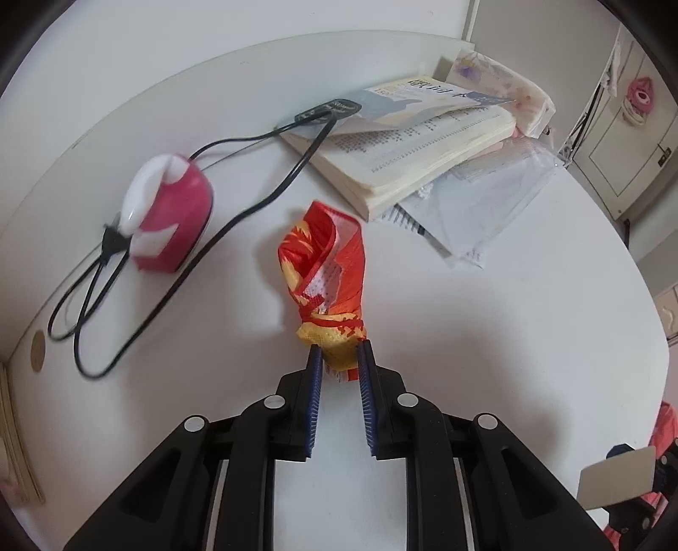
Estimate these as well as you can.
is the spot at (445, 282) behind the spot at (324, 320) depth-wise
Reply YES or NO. YES.
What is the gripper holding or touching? It appears to be gripping the lower end of a crumpled red and yellow piece of material.
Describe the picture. A black two-fingered gripper is at a crumpled red and yellow piece of material on a white table, with a small pink and white iron, a black cord, a thick book and clear plastic packaging further back.
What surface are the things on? A smooth white tabletop
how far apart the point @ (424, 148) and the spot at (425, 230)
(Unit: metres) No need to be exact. 0.06 meters.
